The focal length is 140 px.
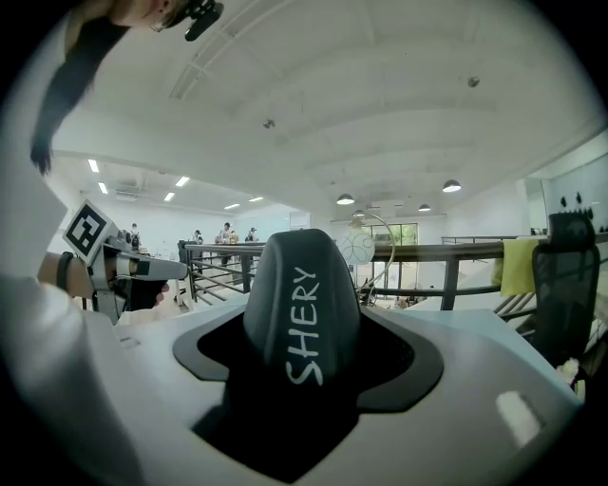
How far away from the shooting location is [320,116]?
2.334 meters

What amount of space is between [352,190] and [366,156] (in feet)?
5.748

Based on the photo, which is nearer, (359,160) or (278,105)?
(278,105)

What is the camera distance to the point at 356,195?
529.8 centimetres

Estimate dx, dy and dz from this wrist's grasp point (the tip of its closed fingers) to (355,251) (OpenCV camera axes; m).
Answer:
(0.169, -0.009, 0.332)

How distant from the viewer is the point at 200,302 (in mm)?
1737

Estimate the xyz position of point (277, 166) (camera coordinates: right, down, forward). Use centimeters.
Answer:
(-68.4, -178.9, 336.5)

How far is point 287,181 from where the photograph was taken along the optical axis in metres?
3.763

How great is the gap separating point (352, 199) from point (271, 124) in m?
2.651

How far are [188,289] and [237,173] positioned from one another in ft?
7.418

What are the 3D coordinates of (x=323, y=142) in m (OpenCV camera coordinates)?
(0.452, -2.305, 3.100)

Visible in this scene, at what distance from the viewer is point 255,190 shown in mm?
3033

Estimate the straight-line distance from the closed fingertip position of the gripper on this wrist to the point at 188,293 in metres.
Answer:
2.015

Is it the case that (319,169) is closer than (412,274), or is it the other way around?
(319,169)

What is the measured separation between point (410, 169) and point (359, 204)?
262.0cm

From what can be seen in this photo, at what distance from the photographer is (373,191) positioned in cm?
486.8

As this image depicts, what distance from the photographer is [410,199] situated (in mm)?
4548

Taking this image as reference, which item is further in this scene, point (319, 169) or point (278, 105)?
point (319, 169)

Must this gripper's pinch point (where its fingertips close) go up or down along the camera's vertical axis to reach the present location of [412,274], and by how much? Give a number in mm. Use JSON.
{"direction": "down", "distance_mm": 1515}

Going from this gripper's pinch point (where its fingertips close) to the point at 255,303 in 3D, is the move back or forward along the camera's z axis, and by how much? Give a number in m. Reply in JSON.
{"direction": "back", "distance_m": 0.028}

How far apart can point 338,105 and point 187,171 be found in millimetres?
2877

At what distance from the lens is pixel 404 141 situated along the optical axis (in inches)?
102.05

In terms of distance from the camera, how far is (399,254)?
0.569 meters

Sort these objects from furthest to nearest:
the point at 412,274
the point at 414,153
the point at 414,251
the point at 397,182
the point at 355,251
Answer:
the point at 412,274
the point at 397,182
the point at 414,153
the point at 414,251
the point at 355,251

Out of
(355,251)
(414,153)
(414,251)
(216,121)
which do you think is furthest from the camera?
(414,153)

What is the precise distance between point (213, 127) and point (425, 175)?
551.7 cm

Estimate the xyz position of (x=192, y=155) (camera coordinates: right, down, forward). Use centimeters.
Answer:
(-182.2, -133.0, 176.4)
